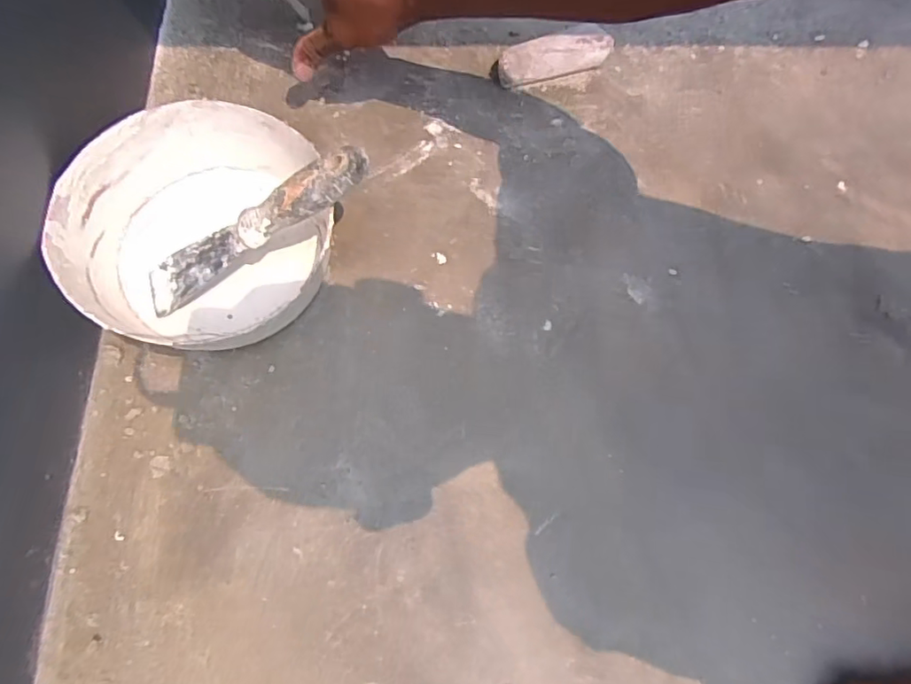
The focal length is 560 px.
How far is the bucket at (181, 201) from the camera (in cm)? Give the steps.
Edge pixels: (44, 220), (334, 220)
Real span parallel to the image plane ≈ 22.1 cm
Apparent span = 334 − 44 = 290 px
Distance = focal length × real span ÷ apparent span = 560 × 22.1 ÷ 290 = 42.7 cm
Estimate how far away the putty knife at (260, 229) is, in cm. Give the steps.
Edge pixels: (151, 297), (367, 156)
Real span parallel to the image plane ≈ 18.9 cm
Apparent span = √((367 − 151)² + (297 − 156)²) = 258 px
Distance = focal length × real span ÷ apparent span = 560 × 18.9 ÷ 258 = 41.0 cm
